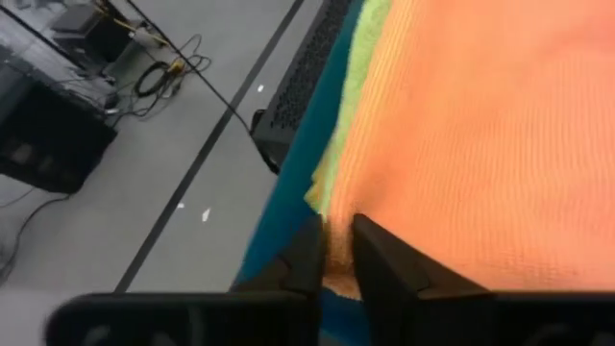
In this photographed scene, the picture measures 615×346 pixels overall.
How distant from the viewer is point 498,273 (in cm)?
10.4

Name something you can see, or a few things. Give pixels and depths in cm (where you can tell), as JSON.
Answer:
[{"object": "lime green towel", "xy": [357, 71], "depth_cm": 13.6}, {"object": "tray", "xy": [287, 211]}]

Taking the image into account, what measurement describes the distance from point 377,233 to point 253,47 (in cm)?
202.0

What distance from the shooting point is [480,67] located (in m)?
0.149

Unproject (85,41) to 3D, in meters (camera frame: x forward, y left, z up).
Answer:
(2.100, 1.539, 0.917)

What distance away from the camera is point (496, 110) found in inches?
5.42

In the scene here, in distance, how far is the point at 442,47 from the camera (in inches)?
5.89

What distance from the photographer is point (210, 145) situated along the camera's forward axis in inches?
63.70

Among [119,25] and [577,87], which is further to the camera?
[119,25]

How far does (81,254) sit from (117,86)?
1.315 metres

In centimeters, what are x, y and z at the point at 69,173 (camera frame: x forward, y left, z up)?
(184.4, 144.2, 1.5)

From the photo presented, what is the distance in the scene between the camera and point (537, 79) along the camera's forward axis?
0.464 feet

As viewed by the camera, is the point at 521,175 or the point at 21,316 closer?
the point at 521,175

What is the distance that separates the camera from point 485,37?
6.18 inches

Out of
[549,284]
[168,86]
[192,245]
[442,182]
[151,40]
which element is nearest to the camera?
[549,284]

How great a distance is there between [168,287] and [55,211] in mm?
1126

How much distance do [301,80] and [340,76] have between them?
554 mm

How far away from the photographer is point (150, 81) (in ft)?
7.114
